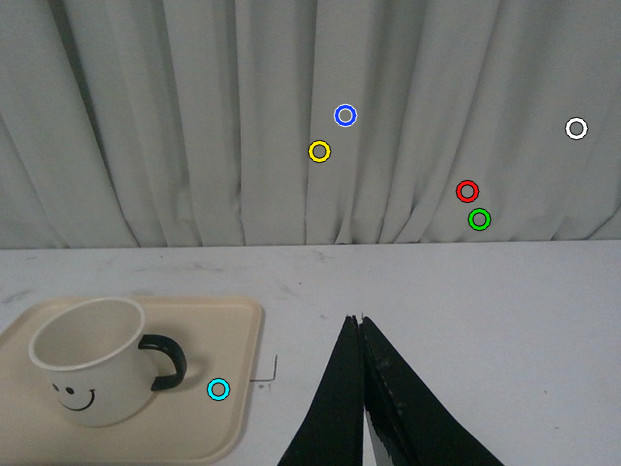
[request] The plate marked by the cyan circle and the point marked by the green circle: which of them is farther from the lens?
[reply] The point marked by the green circle.
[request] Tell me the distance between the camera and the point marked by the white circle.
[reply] 51.8 centimetres.
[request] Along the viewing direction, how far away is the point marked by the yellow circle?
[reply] 52.5 centimetres.
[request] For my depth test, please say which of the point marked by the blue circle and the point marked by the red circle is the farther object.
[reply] The point marked by the red circle.
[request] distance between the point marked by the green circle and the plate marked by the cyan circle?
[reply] 45.9 centimetres.
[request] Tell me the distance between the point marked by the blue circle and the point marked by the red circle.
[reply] 22.4 centimetres.
